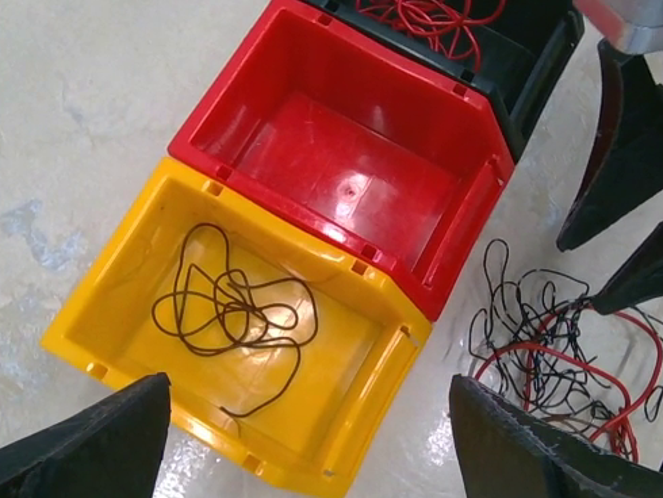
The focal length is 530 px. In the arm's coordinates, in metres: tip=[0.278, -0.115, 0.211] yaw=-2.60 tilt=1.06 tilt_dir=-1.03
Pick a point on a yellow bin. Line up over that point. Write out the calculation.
Yellow bin: pixel (306, 443)
Spot straight below the gripper: (315, 405)
Gap right in the picture: about -0.006 m
Gap up in the picture: about -0.023 m
Picture right, in the arm's axes = (cos(yaw), sin(yaw)) = (cos(-2.60), sin(-2.60)) = (-0.857, -0.516)
Picture up, in the arm's axes = (-sin(yaw), cos(yaw)) = (0.516, -0.857)
Move = gap right * picture right + gap up * picture up = -0.006 * (-0.857, -0.516) + (-0.023) * (0.516, -0.857) = (-0.007, 0.023) m
Goal = tip + move = (0.278, -0.115) + (-0.007, 0.023) = (0.271, -0.092) m
Length of the move = sqrt((-0.007)^2 + 0.023^2) = 0.024 m
Lined up to begin with (within 0.02 m)? 0.024 >= 0.02, so no
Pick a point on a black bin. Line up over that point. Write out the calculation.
Black bin: pixel (528, 46)
Spot straight below the gripper: (315, 405)
Gap right in the picture: about 0.157 m
Gap up in the picture: about 0.265 m
Picture right, in the arm's axes = (cos(yaw), sin(yaw)) = (cos(-2.60), sin(-2.60)) = (-0.857, -0.516)
Picture up, in the arm's axes = (-sin(yaw), cos(yaw)) = (0.516, -0.857)
Move = gap right * picture right + gap up * picture up = 0.157 * (-0.857, -0.516) + 0.265 * (0.516, -0.857) = (0.002, -0.308) m
Goal = tip + move = (0.278, -0.115) + (0.002, -0.308) = (0.280, -0.423) m
Length of the move = sqrt(0.002^2 + (-0.308)^2) = 0.308 m
Lined up to begin with (within 0.02 m)? 0.308 >= 0.02, so no
